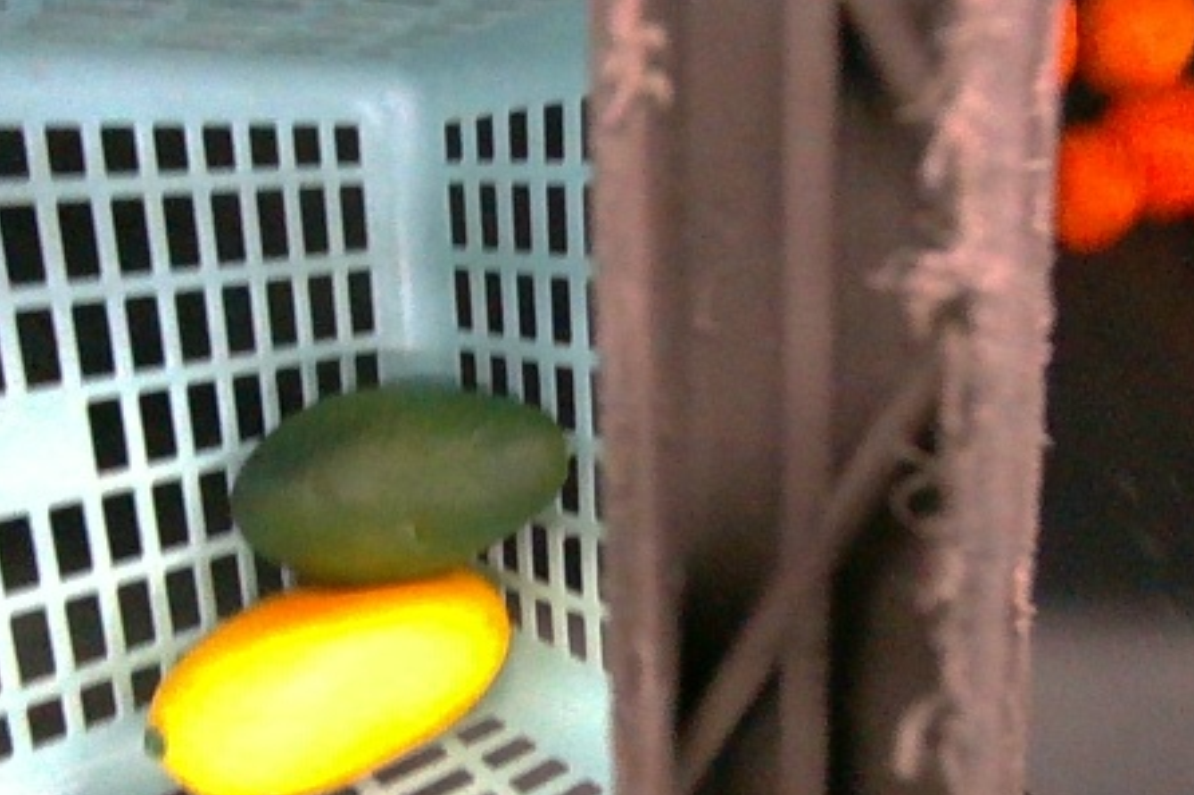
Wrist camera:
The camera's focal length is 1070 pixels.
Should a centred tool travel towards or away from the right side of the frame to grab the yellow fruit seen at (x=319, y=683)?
away from
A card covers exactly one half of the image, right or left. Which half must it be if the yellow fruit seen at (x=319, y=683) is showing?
right
